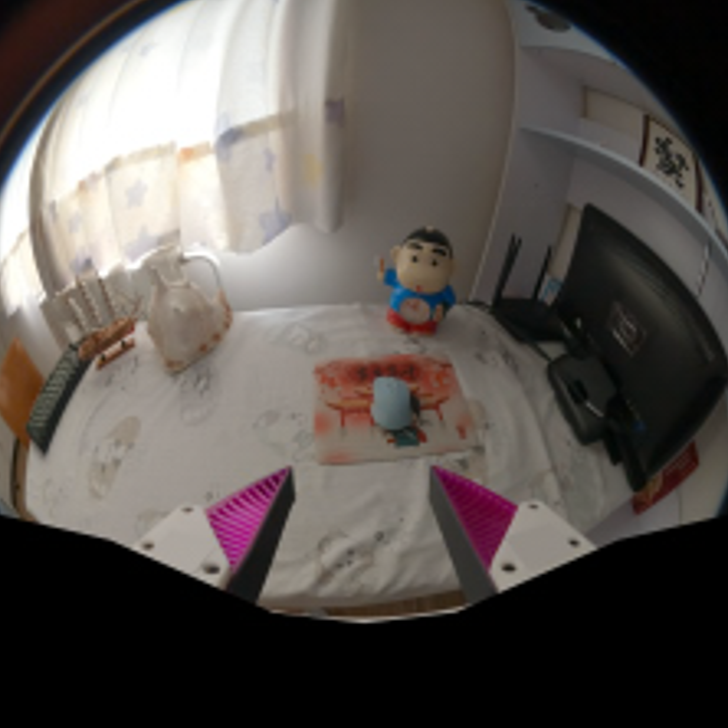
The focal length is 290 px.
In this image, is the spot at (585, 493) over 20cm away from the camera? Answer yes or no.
Yes
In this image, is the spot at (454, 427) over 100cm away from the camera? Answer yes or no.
No
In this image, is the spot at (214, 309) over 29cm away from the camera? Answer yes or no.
Yes
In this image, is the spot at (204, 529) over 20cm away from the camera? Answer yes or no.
No
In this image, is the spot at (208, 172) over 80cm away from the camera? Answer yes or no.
No
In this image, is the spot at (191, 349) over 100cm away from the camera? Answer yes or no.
No
